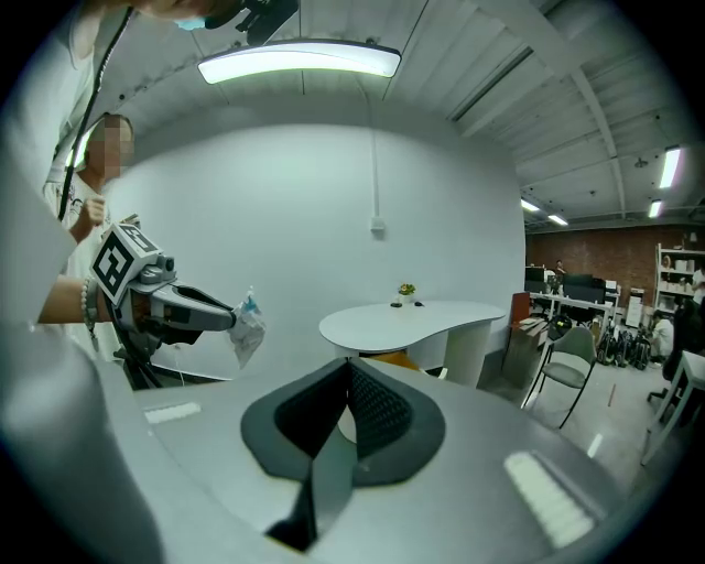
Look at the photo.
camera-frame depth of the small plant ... 1.2 m
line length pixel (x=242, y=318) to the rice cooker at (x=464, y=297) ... Not visible
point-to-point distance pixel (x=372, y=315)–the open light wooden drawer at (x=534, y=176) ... No open light wooden drawer in view
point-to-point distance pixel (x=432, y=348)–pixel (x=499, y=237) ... 1.3 m
